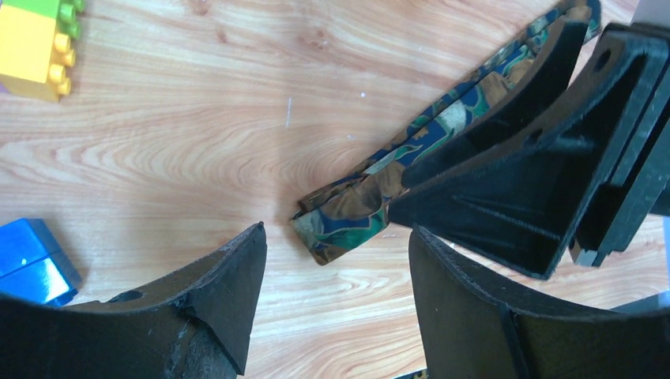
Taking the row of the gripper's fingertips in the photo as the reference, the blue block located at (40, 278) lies below it.
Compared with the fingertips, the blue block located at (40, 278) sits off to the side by 13.2 centimetres to the left.
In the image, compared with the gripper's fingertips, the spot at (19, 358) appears lower.
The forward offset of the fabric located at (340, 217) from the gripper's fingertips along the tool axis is 4.6 centimetres.
